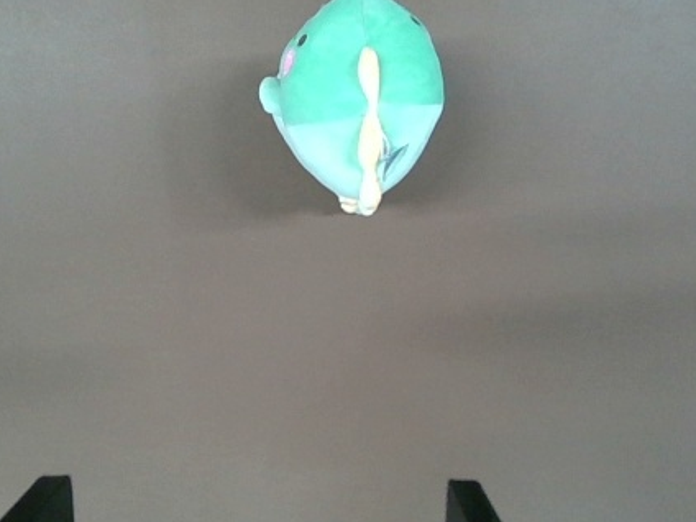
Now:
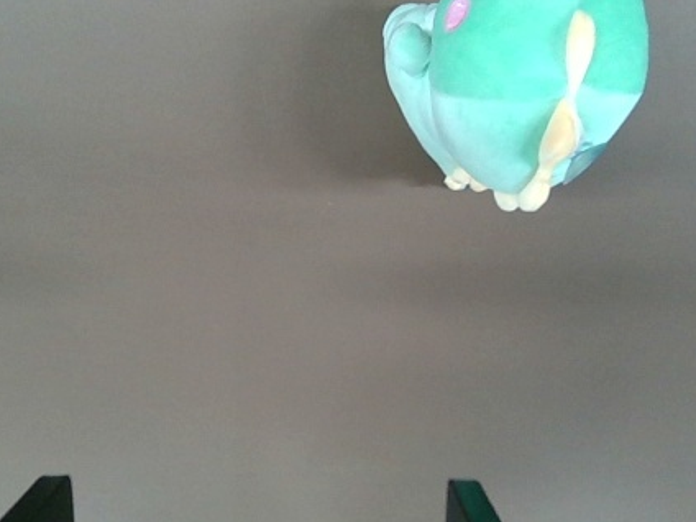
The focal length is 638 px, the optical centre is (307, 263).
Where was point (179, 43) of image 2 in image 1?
[110, 119]
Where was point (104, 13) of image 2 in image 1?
[48, 103]
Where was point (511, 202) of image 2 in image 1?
[364, 207]
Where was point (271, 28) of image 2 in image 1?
[183, 99]
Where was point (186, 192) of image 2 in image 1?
[130, 242]
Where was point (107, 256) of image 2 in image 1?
[70, 305]
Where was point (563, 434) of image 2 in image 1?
[501, 431]
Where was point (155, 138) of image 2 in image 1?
[99, 199]
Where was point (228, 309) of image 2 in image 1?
[178, 341]
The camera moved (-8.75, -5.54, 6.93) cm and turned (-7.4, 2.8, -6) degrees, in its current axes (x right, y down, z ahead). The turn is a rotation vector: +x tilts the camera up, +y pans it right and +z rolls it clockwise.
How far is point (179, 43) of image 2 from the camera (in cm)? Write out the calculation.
Same point in image 1: (110, 119)
Lens distortion: small
Without the rotation = (110, 119) rotated by (7.4, -2.8, 6) degrees = (88, 3)
Disparity in x = 88 - 179 = -91 px
Pixels from centre = 88 - 307 = -219 px
Depth = (focal length · move right - pixels from centre · move ahead) / disparity = (638 · (-8.75) - (-219) · 6.93) / (-91) = (-5582.5 - (-1517.67)) / (-91) = -4064.83 / (-91) = 44.7 cm
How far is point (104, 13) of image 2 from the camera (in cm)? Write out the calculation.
Same point in image 1: (48, 103)
Lens distortion: small
Without the rotation = (48, 103) rotated by (7.4, -2.8, 6) degrees = (22, -23)
Disparity in x = 22 - 104 = -82 px
Pixels from centre = 22 - 307 = -285 px
Depth = (focal length · move right - pixels from centre · move ahead) / disparity = (638 · (-8.75) - (-285) · 6.93) / (-82) = (-5582.5 - (-1975.05)) / (-82) = -3607.45 / (-82) = 44.0 cm
